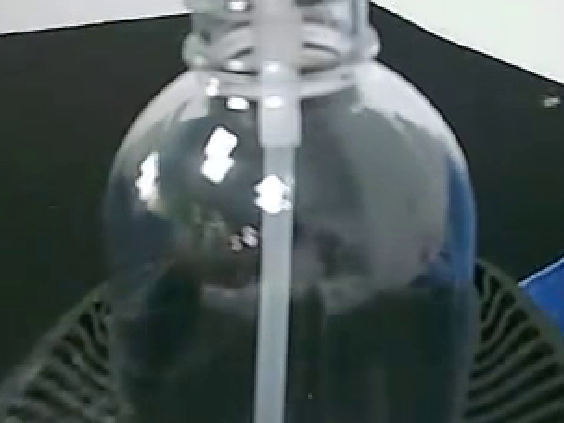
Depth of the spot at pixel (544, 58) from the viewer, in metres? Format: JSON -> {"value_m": 0.472}
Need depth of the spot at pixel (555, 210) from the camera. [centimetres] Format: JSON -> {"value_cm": 31.9}
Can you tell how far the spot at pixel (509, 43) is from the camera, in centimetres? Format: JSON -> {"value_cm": 48.9}
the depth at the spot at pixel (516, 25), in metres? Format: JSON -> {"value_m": 0.480}
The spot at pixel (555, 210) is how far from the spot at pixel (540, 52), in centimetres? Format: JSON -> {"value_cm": 18.5}
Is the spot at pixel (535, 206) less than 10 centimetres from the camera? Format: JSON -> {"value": false}
